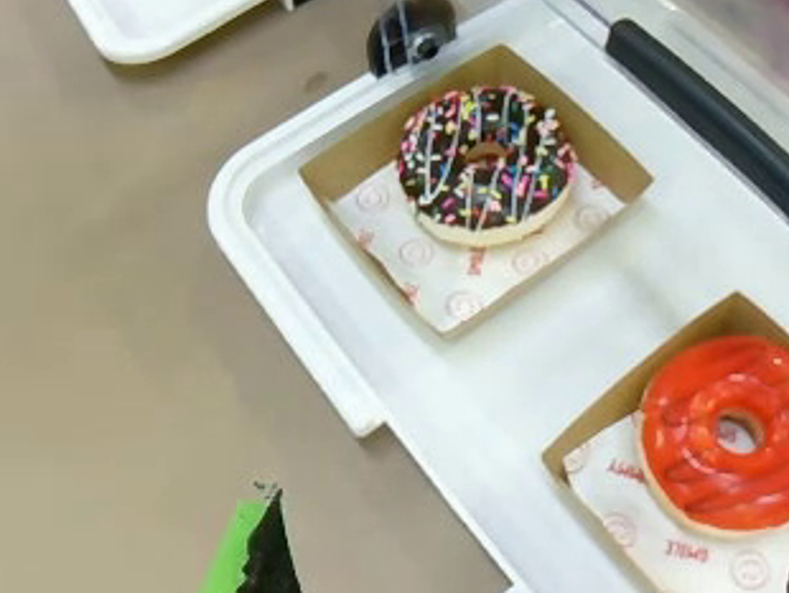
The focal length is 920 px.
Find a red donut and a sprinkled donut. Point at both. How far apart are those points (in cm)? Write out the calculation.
Red donut: at (752, 383), depth ≈ 40.8 cm
Sprinkled donut: at (484, 156), depth ≈ 47.9 cm
Gap in the image plane ≈ 16.6 cm
Depth gap = 47.9 − 40.8 = 7.1 cm
Straight-line distance = √(gap in the image plane² + depth gap²) = √(16.6² + 7.1²) = 18.1 cm
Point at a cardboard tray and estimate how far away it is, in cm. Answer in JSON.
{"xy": [344, 166], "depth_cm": 49.6}
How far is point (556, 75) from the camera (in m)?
0.541
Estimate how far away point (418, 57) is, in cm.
50.9
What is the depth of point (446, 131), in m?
0.481
